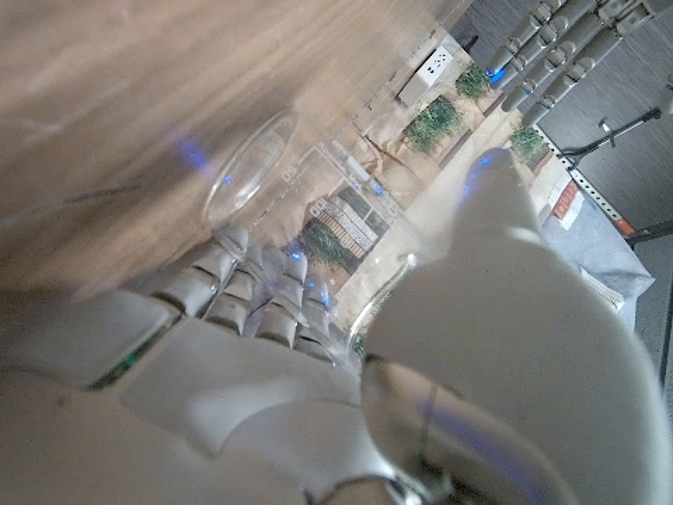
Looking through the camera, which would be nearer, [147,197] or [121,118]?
[121,118]

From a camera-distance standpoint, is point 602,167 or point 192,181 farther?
point 602,167

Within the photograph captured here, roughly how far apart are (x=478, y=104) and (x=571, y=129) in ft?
4.358

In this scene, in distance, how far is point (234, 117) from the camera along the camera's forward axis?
93 mm

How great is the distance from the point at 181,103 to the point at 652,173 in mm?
2489

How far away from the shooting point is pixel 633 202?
2006mm

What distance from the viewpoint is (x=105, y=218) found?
69 mm

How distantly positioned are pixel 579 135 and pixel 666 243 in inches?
29.41

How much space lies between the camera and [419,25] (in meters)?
0.300

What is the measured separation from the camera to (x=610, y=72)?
5.520 feet

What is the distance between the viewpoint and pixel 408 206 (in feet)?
2.257

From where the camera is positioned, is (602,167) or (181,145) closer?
(181,145)

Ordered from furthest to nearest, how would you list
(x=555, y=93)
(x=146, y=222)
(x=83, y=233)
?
(x=555, y=93) > (x=146, y=222) > (x=83, y=233)

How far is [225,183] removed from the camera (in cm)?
11.7

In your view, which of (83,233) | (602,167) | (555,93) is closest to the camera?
(83,233)

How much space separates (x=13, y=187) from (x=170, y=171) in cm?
4.1

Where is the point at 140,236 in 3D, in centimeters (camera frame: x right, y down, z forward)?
(-6.2, -0.5, 9.2)

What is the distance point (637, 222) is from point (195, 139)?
104.54 inches

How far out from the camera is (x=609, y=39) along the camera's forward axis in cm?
33.5

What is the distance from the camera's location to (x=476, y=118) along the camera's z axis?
0.892 m

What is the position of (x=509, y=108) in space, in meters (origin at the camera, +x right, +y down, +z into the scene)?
(0.190, -0.149, 0.384)

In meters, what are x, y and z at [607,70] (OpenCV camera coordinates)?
(1.260, -0.789, 1.683)

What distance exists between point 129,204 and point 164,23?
0.042 metres
